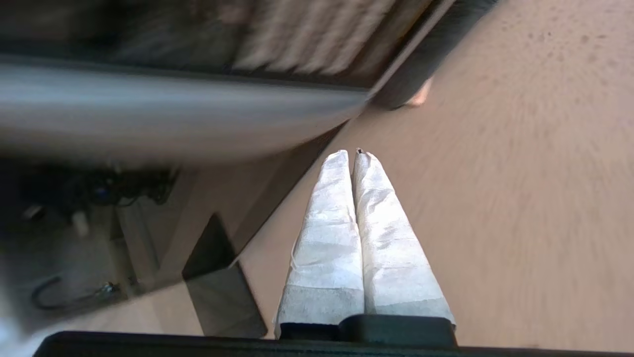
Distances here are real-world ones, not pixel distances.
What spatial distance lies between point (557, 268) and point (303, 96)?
0.205 m

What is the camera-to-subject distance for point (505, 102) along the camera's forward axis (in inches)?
8.65

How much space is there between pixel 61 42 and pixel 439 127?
23.7 centimetres

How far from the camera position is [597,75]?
0.184 meters

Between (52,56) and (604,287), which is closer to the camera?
(52,56)

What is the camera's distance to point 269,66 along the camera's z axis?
0.578ft

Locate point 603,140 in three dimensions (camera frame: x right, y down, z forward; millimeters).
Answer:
(169, -23, 186)

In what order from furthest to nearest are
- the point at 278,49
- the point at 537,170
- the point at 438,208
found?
the point at 438,208 → the point at 537,170 → the point at 278,49

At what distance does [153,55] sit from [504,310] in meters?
0.281

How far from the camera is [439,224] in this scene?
268 millimetres

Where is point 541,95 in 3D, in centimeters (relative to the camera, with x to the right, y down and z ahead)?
(14.5, -5.5, 20.5)

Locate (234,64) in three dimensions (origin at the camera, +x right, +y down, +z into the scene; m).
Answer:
(-0.043, -0.059, 0.163)

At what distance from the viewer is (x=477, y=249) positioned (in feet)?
0.815

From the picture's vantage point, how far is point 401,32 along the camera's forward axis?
0.210 meters

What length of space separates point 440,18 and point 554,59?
77 millimetres

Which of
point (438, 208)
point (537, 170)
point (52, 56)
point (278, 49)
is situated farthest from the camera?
point (438, 208)

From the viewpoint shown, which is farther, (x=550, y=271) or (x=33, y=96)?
(x=550, y=271)

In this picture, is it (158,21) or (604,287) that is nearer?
(158,21)

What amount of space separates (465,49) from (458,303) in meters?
0.202

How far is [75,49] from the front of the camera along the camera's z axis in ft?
0.356

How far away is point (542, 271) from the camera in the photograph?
219mm

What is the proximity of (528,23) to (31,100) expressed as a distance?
26.4 centimetres

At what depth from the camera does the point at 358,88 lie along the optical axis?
0.231 metres
